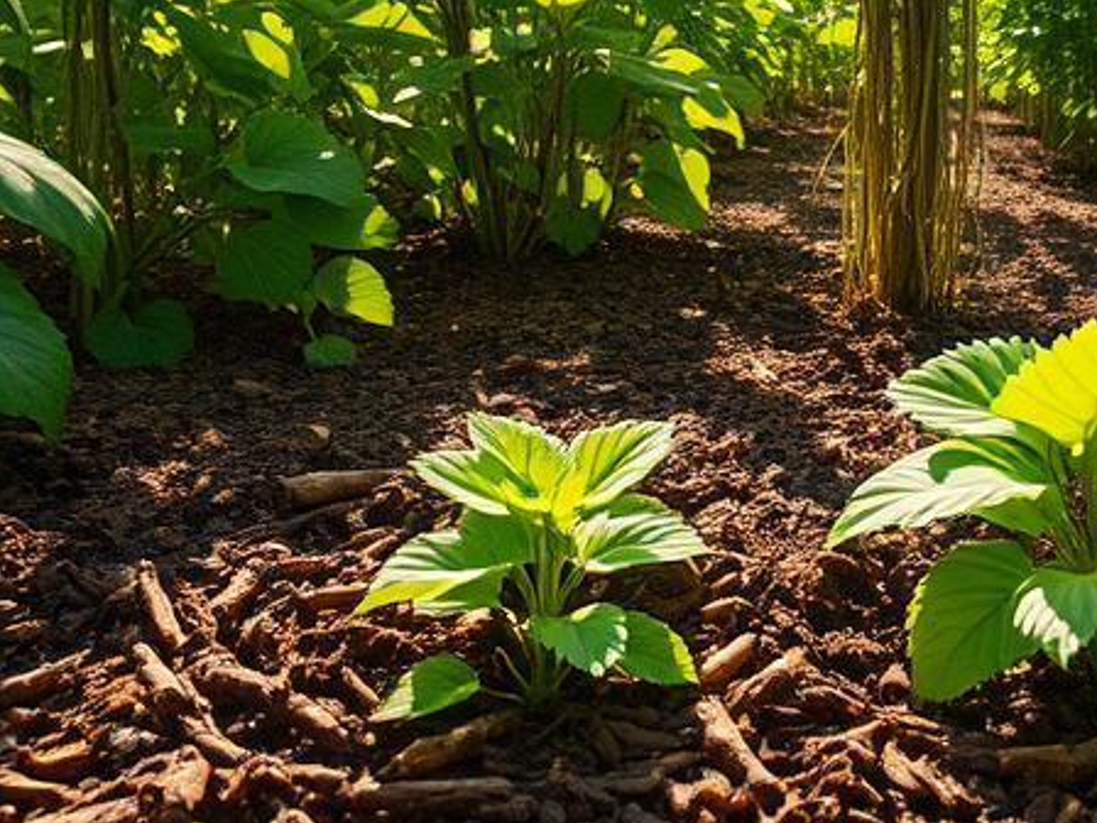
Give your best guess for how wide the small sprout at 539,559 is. Looks like 8.9in.
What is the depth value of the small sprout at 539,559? That's 36.0in.
